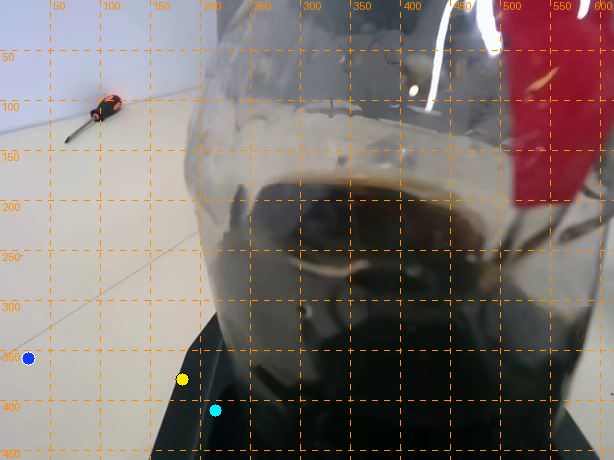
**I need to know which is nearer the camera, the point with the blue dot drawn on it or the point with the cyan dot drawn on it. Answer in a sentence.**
Measured from the camera, the closer of the point with the blue dot drawn on it and the point with the cyan dot drawn on it is the point with the cyan dot drawn on it.

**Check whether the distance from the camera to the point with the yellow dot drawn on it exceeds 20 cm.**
No

